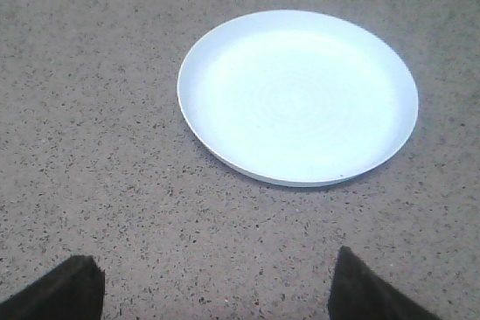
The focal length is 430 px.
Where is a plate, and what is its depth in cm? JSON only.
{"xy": [297, 96], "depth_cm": 35.3}
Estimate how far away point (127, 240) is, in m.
0.281
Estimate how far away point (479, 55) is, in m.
0.378
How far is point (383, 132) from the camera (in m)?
0.326
